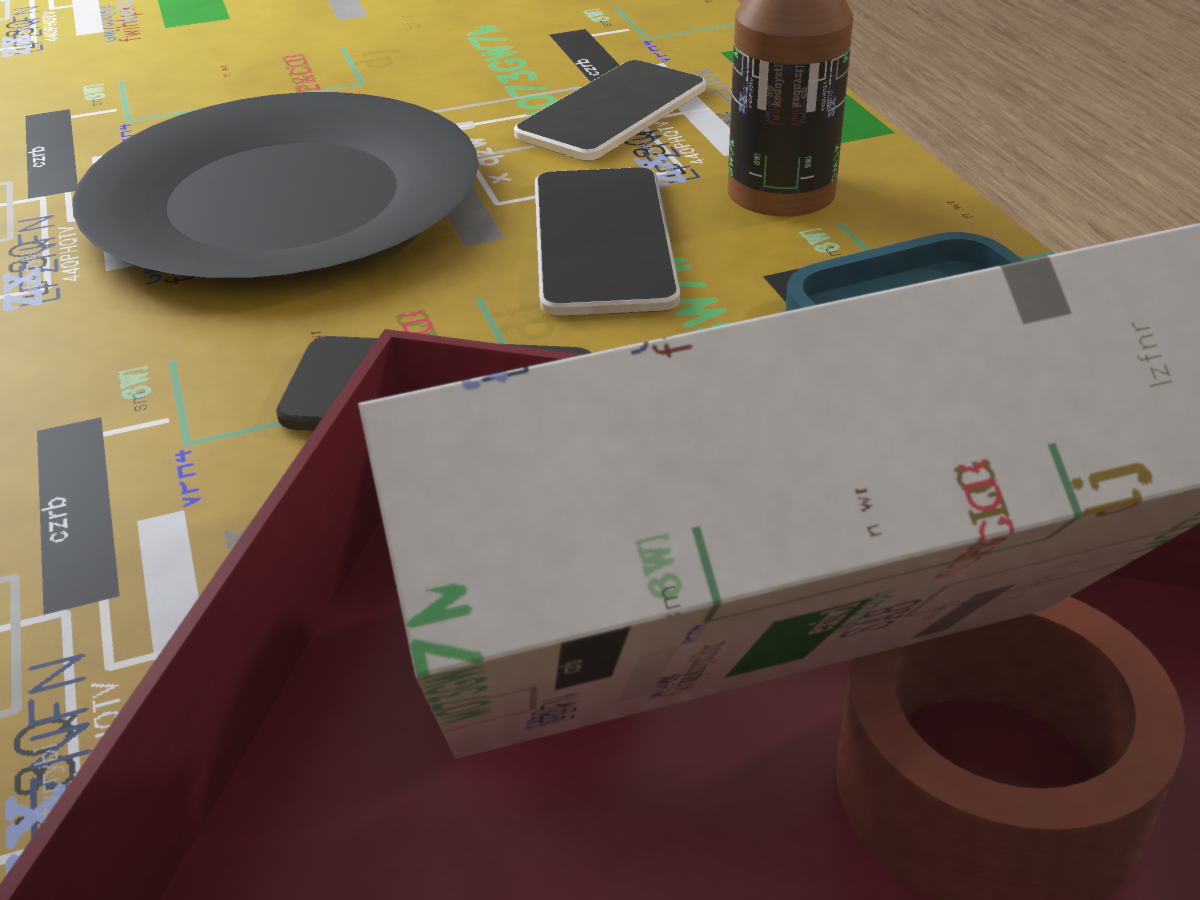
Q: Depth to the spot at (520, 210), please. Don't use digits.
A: Seventy-nine centimetres.
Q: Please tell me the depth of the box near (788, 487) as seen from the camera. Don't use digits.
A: Twenty-nine centimetres.
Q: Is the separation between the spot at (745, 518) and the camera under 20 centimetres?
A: Nope.
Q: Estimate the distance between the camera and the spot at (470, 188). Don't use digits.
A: Seventy-eight centimetres.
